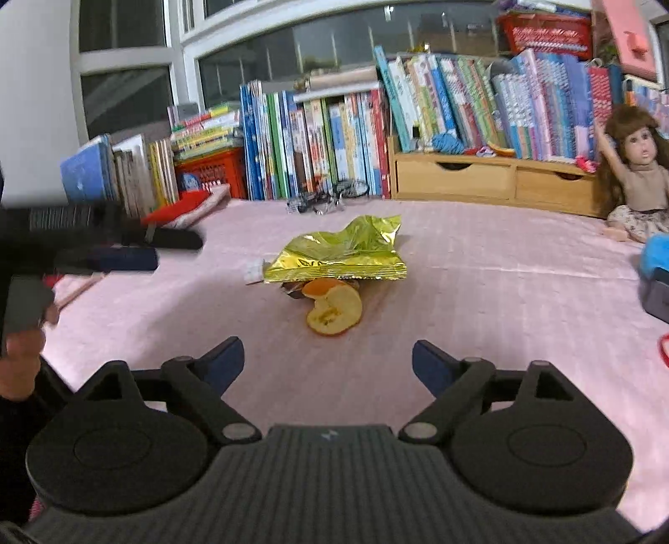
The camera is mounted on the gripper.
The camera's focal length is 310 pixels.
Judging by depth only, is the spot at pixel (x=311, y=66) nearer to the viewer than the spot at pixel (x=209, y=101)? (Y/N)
Y
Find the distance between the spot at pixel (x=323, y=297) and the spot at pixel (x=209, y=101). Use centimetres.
105.3
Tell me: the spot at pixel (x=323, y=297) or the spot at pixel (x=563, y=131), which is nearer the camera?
spot at pixel (x=323, y=297)
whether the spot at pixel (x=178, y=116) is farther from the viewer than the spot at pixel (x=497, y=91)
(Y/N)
Y
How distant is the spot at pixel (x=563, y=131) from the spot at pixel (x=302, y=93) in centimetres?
57.7
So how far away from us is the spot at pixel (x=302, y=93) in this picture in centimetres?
63.4
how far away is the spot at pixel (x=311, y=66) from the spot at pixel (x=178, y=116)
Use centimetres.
47.3
